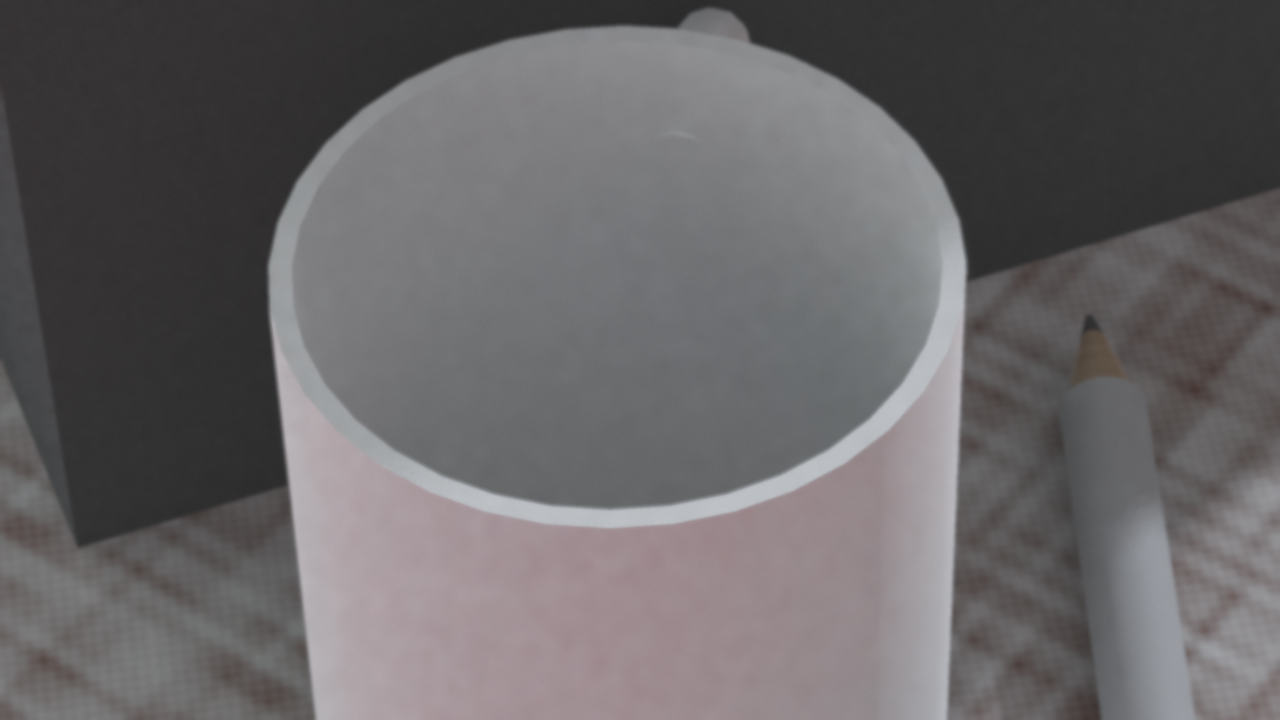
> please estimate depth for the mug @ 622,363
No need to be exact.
Approximately 0.70 m.
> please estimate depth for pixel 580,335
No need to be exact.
Approximately 0.69 m.
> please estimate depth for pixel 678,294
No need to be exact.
Approximately 0.69 m.
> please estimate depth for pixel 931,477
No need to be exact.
Approximately 0.62 m.
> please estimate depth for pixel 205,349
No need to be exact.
Approximately 0.71 m.
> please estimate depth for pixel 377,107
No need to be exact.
Approximately 0.64 m.
